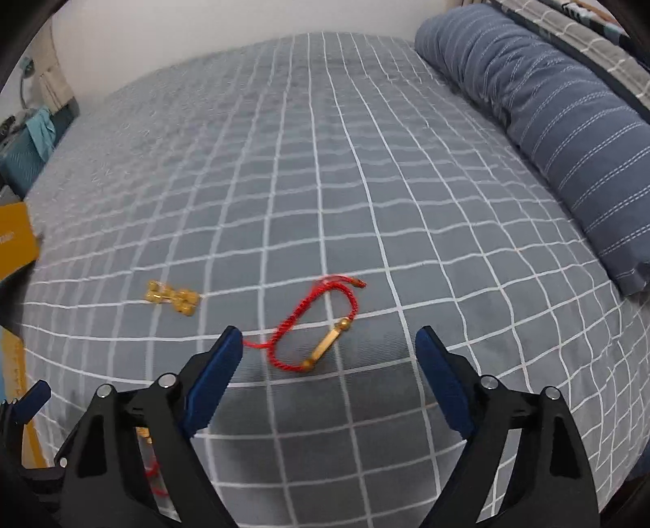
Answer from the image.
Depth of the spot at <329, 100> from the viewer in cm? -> Approx. 39.0 cm.
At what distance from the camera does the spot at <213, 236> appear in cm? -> Approx. 21.5 cm.
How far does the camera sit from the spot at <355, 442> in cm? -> Approx. 12.7 cm.
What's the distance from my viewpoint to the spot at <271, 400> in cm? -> Approx. 14.0 cm.
